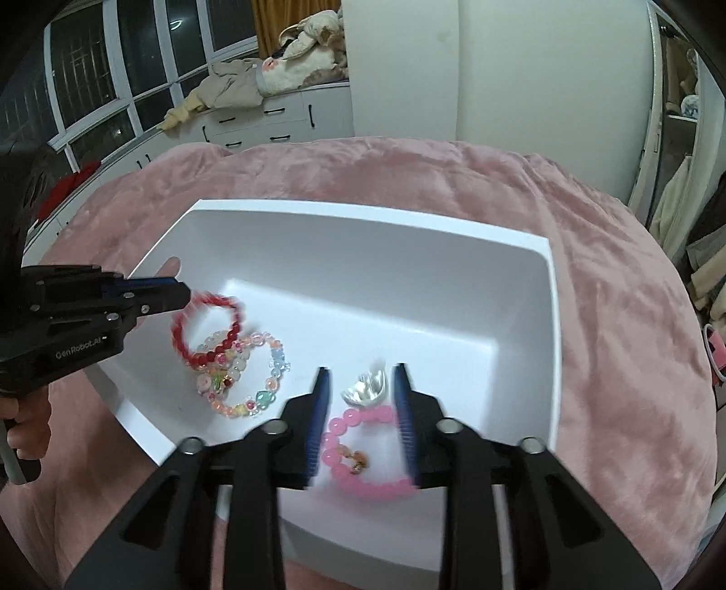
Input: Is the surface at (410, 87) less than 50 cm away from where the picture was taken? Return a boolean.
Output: False
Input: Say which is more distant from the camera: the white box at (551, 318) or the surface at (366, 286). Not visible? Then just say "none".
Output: The surface at (366, 286).
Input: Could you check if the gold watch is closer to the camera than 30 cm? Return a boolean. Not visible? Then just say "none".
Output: none
